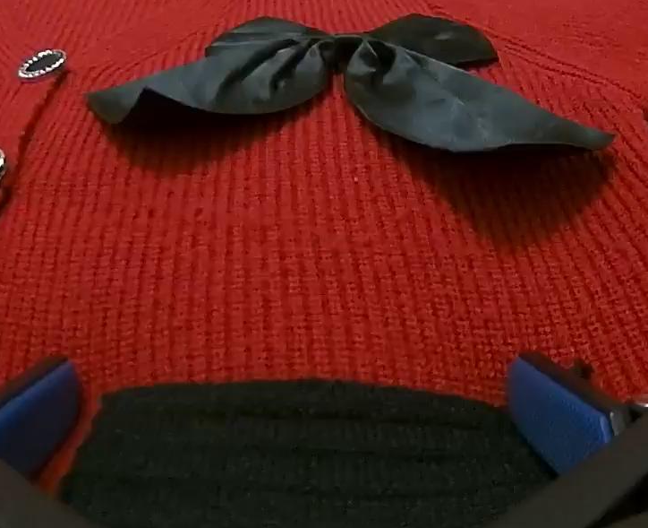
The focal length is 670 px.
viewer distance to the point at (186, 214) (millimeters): 190
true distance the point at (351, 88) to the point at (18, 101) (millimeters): 128
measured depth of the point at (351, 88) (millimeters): 232
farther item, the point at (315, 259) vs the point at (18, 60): point at (18, 60)
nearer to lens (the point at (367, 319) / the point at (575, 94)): point at (367, 319)
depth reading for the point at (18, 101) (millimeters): 234
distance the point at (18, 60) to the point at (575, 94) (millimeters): 231
